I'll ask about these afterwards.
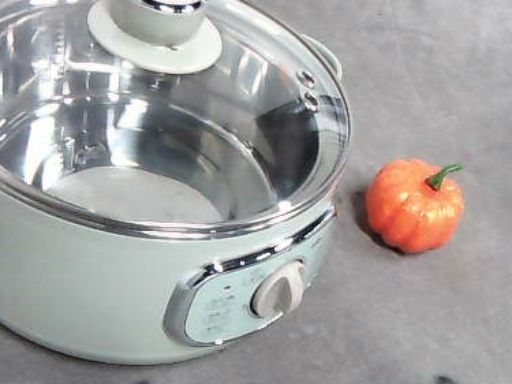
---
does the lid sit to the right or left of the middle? left
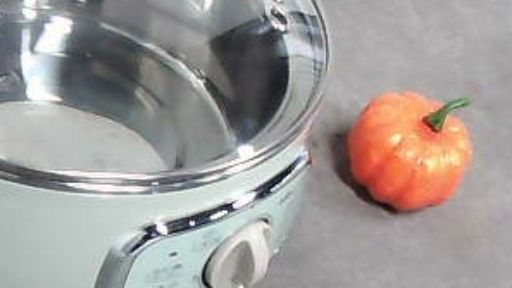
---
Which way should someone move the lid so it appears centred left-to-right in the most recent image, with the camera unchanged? right
